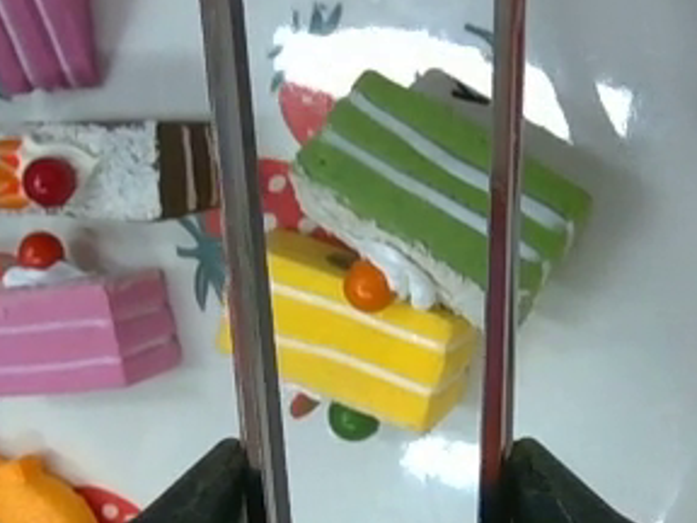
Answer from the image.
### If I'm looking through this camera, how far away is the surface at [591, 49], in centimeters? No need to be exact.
Roughly 23 centimeters.

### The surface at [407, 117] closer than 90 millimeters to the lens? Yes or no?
no

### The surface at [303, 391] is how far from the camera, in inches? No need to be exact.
Looks like 10 inches.

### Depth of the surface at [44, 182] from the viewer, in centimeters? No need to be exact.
The depth is 25 centimeters.

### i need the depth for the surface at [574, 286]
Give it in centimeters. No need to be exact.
It's 24 centimeters away.

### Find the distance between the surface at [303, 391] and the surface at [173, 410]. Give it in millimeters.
My estimate is 69 millimeters.

